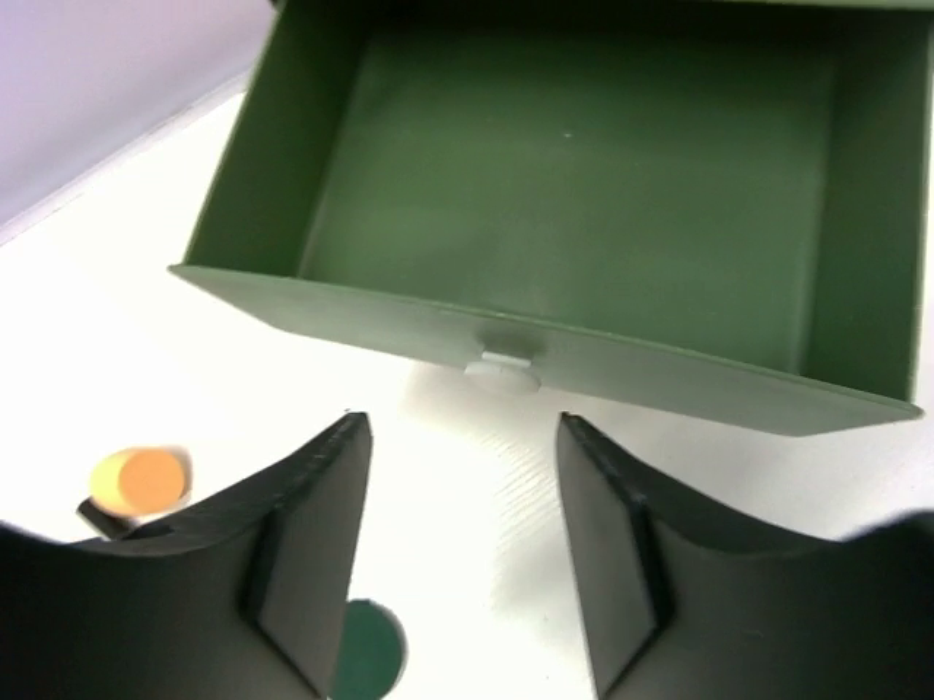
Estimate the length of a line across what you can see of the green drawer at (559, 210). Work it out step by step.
Real span ≈ 18.5 cm
Endpoints: (207, 197), (923, 225)
Apparent span = √((923 − 207)² + (225 − 197)²) = 717 px
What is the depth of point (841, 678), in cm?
4.2
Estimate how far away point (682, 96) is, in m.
0.197
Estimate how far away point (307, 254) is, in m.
0.212
